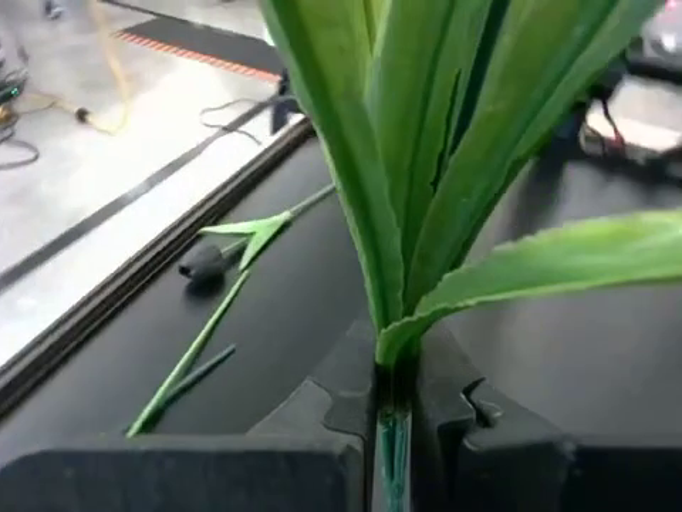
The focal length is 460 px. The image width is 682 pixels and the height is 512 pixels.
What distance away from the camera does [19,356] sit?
388 mm

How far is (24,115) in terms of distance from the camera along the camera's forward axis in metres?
2.363

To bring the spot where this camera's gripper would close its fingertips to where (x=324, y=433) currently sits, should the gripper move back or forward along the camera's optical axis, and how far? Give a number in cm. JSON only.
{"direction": "back", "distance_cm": 5.2}

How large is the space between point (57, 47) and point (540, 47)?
12.307 ft

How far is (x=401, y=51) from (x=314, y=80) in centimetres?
1.8

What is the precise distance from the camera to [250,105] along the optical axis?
2.595 m

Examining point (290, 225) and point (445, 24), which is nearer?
point (445, 24)

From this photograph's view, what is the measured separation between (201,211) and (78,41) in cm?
333.6

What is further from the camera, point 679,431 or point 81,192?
point 81,192

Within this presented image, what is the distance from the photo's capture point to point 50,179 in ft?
6.520

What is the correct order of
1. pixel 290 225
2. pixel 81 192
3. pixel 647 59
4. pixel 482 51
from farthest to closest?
pixel 81 192 > pixel 647 59 > pixel 290 225 > pixel 482 51

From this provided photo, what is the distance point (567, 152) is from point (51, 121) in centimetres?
249.6

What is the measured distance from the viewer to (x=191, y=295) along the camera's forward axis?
46.6 cm

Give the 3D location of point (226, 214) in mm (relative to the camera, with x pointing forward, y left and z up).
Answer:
(566, 141, 51)

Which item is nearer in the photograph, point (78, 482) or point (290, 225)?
point (78, 482)

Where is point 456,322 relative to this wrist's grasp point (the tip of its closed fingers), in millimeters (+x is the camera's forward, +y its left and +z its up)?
(358, -108, -47)

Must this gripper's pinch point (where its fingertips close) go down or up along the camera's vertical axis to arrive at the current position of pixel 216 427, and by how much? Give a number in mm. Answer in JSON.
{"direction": "down", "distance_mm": 118}

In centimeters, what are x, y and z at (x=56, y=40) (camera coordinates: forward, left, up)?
(309.1, 192.9, 145.7)

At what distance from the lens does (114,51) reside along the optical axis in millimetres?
3032

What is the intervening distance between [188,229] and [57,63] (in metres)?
3.045

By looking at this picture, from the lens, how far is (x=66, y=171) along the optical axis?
2.040 m

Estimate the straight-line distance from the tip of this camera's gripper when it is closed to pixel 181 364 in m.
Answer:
0.338

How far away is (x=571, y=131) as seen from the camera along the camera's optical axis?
0.733m

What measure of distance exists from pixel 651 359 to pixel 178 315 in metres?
0.466

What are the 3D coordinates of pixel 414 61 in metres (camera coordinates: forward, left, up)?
(0.080, -0.013, 0.033)

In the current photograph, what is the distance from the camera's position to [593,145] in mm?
728

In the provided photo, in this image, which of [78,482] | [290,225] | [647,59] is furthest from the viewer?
[647,59]
